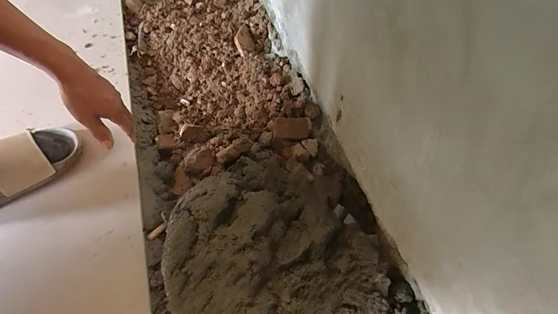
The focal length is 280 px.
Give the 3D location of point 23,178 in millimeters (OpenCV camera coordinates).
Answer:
(-420, 35, 461)

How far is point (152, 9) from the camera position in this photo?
28.97 inches

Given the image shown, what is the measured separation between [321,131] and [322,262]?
0.854 feet

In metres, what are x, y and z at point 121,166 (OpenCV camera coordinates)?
(-0.289, 0.018, 0.514)

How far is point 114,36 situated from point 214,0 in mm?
278

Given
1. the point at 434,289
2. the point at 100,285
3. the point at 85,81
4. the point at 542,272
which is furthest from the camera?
the point at 100,285

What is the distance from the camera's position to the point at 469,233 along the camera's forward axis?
24.1 centimetres

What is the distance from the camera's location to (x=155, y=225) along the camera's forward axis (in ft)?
1.588

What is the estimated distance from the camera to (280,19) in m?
0.602

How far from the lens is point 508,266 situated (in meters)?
0.209

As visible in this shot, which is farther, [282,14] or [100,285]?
[282,14]

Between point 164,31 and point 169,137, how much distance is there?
11.63 inches

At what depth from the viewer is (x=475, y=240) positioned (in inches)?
9.25

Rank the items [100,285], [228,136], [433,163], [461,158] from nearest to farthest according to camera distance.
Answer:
[461,158] → [433,163] → [100,285] → [228,136]

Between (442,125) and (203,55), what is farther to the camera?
(203,55)

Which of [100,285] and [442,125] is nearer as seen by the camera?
[442,125]

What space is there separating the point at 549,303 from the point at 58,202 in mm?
638

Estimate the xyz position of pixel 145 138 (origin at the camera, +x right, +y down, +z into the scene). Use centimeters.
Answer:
(-27.0, -3.7, 56.9)

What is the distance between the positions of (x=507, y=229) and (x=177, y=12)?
808 millimetres

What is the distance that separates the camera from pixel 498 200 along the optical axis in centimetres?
20.3

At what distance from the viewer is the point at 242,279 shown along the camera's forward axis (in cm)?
40.8

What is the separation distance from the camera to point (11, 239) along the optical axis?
18.08 inches

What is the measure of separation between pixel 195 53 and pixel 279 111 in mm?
254
